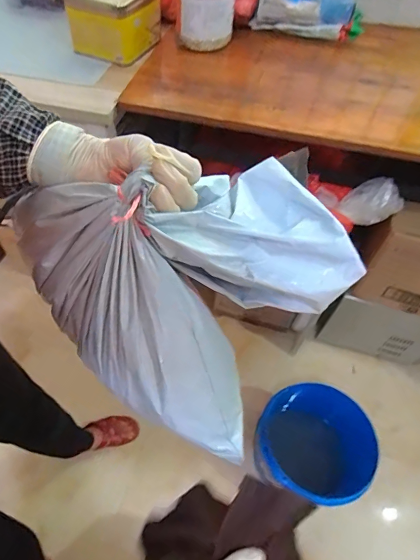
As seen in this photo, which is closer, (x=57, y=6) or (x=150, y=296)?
(x=150, y=296)

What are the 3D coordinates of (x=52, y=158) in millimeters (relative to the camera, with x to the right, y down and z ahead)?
(-142, -108, 326)

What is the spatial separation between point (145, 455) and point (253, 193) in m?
0.97

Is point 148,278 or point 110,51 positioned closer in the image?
point 148,278

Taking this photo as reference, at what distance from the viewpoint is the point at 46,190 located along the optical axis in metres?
0.34

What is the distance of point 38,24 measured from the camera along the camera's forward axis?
3.727 feet

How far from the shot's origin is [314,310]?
338 millimetres

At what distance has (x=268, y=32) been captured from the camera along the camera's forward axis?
1.04m

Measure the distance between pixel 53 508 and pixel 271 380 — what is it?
2.453 ft

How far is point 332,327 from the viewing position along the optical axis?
4.213ft

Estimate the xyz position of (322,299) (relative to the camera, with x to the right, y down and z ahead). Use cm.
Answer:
(8.6, 1.6, 31.3)

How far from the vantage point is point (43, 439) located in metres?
0.74

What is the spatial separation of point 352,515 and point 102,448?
0.71 m

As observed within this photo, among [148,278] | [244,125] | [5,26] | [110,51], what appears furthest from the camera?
[5,26]

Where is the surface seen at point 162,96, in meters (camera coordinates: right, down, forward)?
(-0.113, -0.413, 0.852)

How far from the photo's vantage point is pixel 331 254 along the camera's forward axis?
300 millimetres

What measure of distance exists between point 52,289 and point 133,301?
115mm

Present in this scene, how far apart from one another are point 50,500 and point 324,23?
4.639 feet

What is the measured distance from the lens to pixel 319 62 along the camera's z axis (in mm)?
963

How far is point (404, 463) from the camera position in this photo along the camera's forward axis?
1167 mm

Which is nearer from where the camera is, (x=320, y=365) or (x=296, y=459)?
(x=296, y=459)

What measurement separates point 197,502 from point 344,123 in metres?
0.74

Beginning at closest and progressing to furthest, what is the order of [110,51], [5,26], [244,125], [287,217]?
[287,217], [244,125], [110,51], [5,26]
